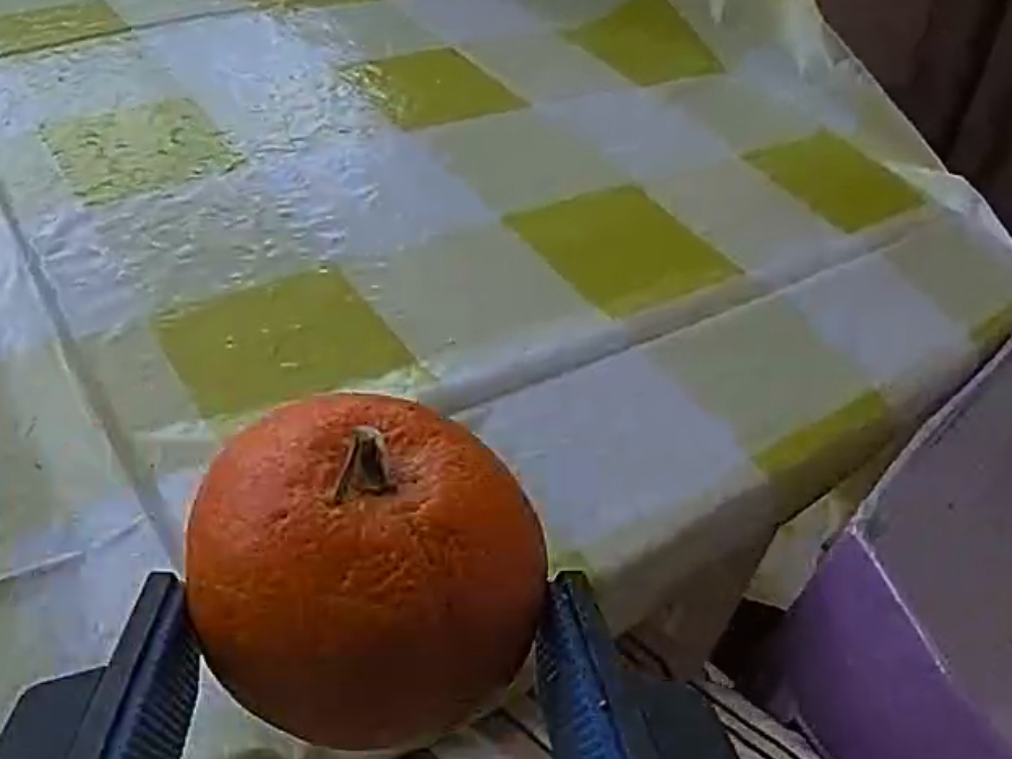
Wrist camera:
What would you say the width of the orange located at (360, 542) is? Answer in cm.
Close to 4.2 cm.

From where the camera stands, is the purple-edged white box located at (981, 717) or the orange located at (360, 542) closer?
The orange is nearer.

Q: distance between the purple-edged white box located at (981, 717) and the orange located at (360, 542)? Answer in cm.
Approximately 16.0 cm.

